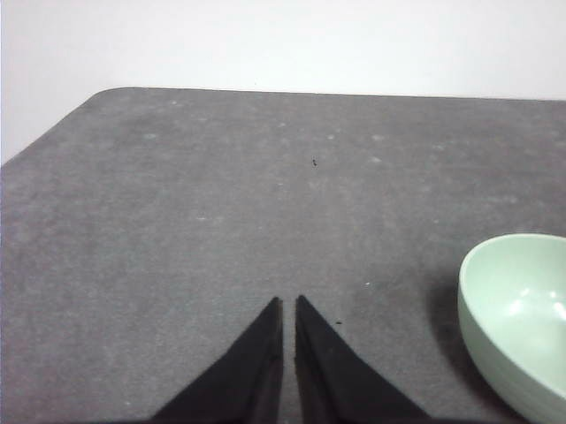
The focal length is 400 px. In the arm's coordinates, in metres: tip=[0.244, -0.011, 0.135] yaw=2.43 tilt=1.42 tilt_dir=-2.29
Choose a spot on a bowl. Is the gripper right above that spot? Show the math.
Bowl: pixel (511, 291)
Spot straight below the gripper: below the image
Error right in the image ≈ 0.153 m
Error up in the image ≈ 0.120 m
Image right, in the arm's axes = (cos(yaw), sin(yaw)) = (cos(2.43), sin(2.43)) = (-0.757, 0.653)
Image up, in the arm's axes = (-sin(yaw), cos(yaw)) = (-0.653, -0.757)
Move = error right × image right + error up × image up = 0.153 × (-0.757, 0.653) + 0.120 × (-0.653, -0.757) = (-0.194, 0.009) m
Target = tip + move = (0.244, -0.011) + (-0.194, 0.009) = (0.050, -0.002) m
Length of the move = √((-0.194)² + 0.009²) = 0.194 m
Lined up (within 0.02 m)? 0.194 ≥ 0.02, so no
